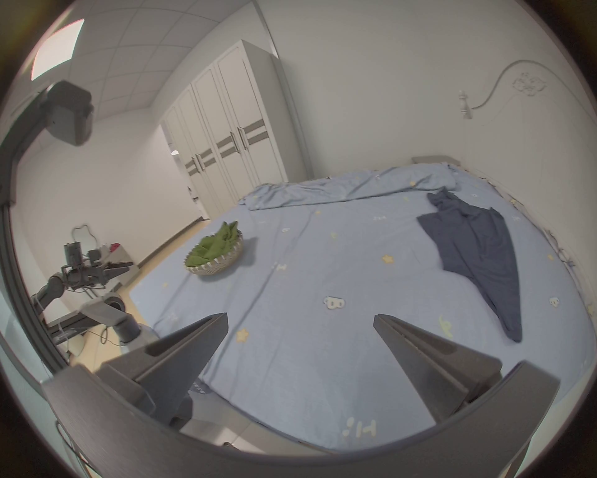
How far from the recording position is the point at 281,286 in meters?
0.440

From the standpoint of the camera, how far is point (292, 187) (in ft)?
3.682

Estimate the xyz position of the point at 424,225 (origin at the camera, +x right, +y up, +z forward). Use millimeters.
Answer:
(439, 48, 470)

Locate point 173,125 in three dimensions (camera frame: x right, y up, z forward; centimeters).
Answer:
(-173.2, 156.6, 157.4)

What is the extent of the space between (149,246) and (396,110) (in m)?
4.402

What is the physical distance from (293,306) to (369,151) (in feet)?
5.723

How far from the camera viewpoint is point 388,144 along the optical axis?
4.498 ft

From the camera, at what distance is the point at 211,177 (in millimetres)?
1868

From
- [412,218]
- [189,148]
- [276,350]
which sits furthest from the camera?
[189,148]

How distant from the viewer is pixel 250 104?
3.851ft

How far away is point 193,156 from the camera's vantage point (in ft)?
5.812

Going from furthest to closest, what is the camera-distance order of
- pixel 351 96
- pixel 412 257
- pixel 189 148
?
pixel 189 148 → pixel 351 96 → pixel 412 257

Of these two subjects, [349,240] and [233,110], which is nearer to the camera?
[349,240]

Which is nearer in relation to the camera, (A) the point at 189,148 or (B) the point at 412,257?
(B) the point at 412,257

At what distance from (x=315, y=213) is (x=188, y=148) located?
209.2cm

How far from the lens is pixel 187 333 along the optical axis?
2.33 inches

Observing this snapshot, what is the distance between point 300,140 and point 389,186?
1.359m

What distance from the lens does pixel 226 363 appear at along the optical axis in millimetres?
276

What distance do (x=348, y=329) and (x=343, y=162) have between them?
179.7cm

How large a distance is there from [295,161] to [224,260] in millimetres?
1452

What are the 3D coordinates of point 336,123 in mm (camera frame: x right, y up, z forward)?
(408, 1220, 1449)

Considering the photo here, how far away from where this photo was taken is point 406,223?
20.34 inches
